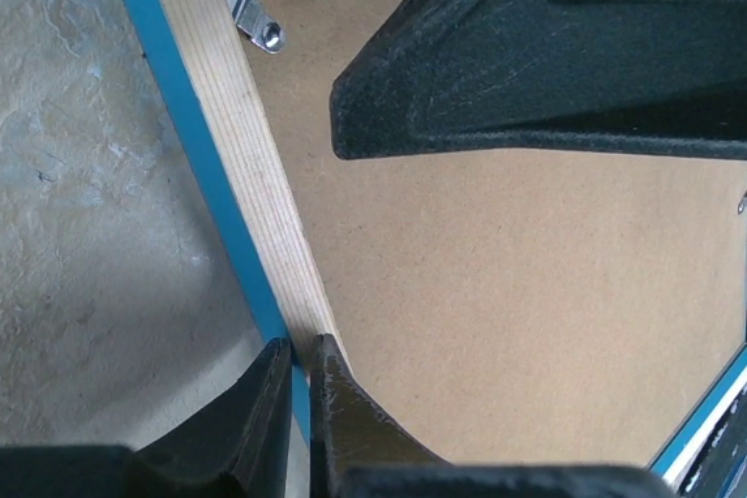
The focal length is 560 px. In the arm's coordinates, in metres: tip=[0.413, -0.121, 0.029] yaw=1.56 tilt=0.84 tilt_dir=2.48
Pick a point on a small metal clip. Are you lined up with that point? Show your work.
Small metal clip: pixel (257, 25)
Where the gripper would land if lowered straight down: (272, 329)
Error right in the picture ≈ -0.009 m
Error up in the picture ≈ 0.081 m
Picture right, in the arm's axes = (cos(yaw), sin(yaw)) = (cos(1.56), sin(1.56)) = (0.011, 1.000)
Picture up, in the arm's axes = (-sin(yaw), cos(yaw)) = (-1.000, 0.011)
Move = error right × picture right + error up × picture up = -0.009 × (0.011, 1.000) + 0.081 × (-1.000, 0.011) = (-0.081, -0.008) m
Target = tip + move = (0.413, -0.121) + (-0.081, -0.008) = (0.332, -0.129) m
Length of the move = √((-0.081)² + (-0.008)²) = 0.081 m
Lined up (within 0.02 m)? 0.081 ≥ 0.02, so no
